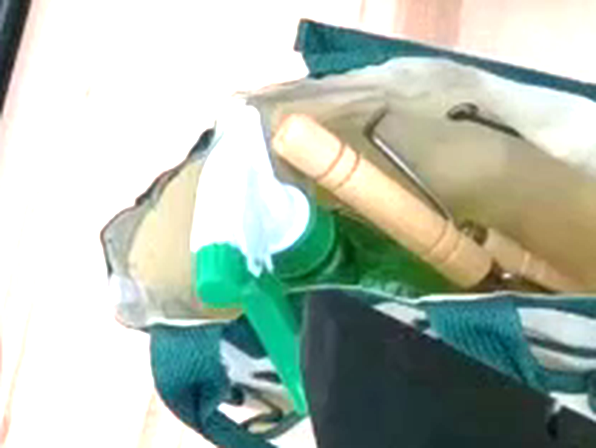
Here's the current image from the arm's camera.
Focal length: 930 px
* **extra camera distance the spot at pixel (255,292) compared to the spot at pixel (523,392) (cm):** 20
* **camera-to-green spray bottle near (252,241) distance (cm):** 29
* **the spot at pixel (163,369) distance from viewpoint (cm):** 31
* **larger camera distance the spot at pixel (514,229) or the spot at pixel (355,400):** spot at pixel (514,229)
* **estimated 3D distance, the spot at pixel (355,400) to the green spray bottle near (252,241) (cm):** 20
